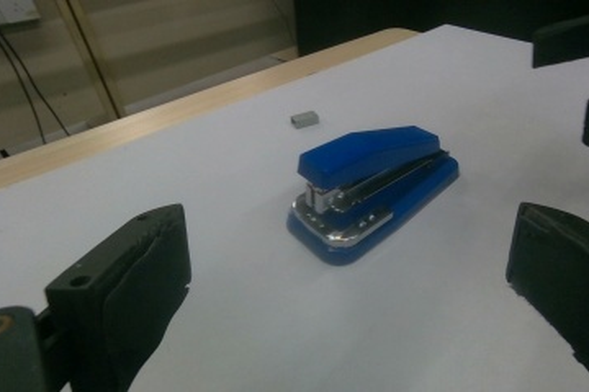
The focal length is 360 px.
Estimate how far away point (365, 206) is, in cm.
22.2
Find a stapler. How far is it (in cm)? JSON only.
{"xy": [377, 172], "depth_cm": 21.5}
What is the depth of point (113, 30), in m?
1.220
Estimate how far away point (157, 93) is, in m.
1.428
